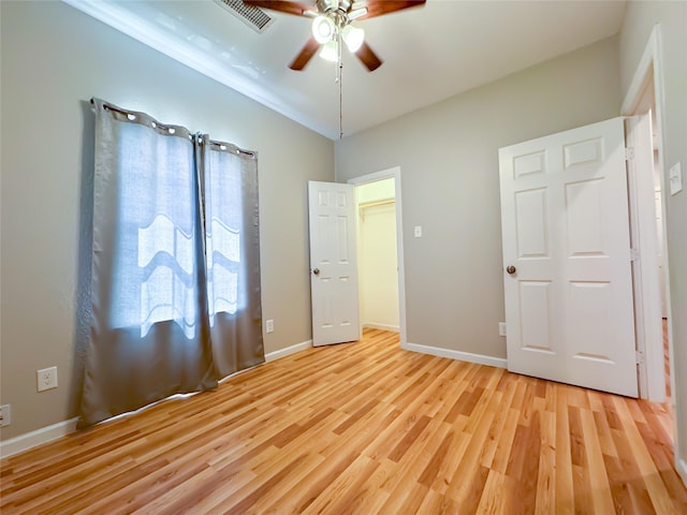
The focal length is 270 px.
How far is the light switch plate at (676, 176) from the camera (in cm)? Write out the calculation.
Opposite edges: (674, 163), (676, 194)
Real size ≈ 13.4 cm
Apparent size = √((676 - 674)² + (194 - 163)²) = 31 px
Depth = focal length × real size / apparent size = 270 × 13.4 / 31 = 116.7 cm
